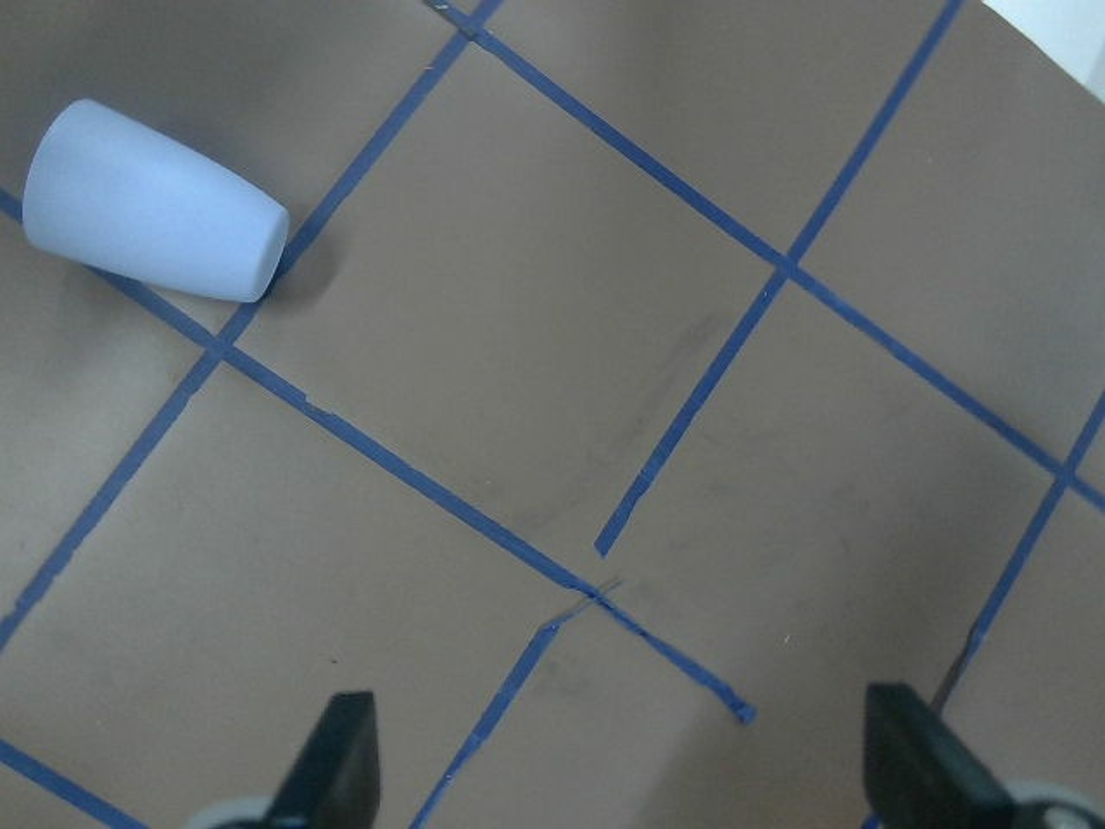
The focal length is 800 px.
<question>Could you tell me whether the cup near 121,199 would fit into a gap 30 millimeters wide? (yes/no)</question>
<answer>no</answer>
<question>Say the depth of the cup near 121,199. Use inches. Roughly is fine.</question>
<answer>approximately 15 inches</answer>
